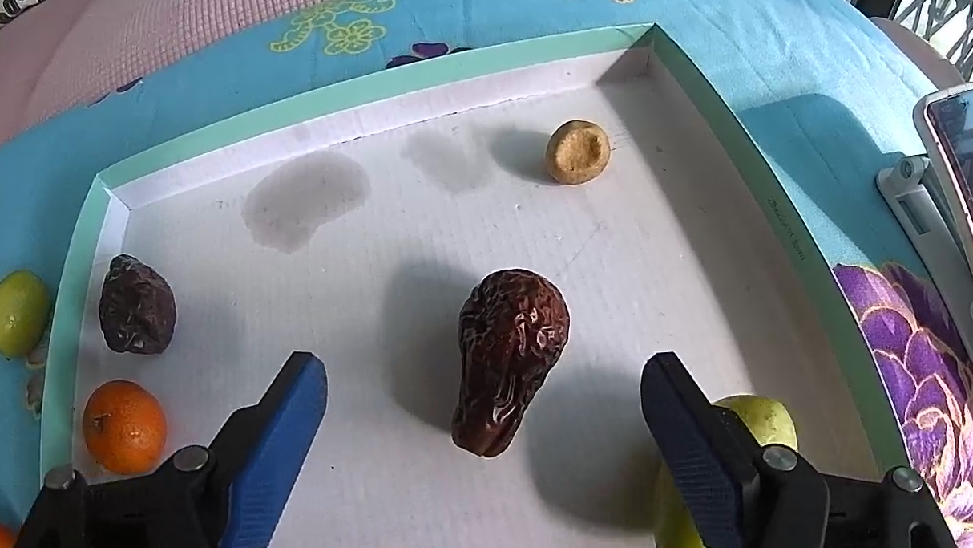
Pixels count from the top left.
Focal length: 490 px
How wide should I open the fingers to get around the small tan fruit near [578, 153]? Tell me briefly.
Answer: The small tan fruit near [578, 153]: about 25 millimeters.
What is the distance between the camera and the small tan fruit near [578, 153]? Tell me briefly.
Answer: Depth: 183 millimeters.
